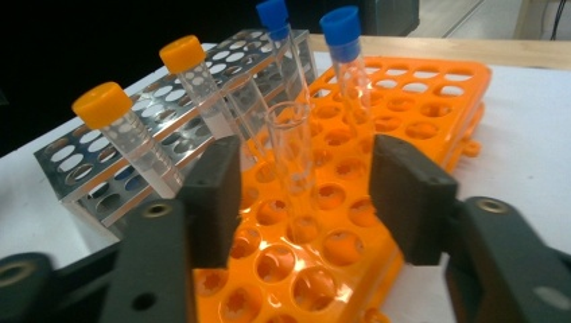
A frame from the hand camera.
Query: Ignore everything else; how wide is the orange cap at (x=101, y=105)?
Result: 20 mm
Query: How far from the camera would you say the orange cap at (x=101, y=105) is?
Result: 120 mm
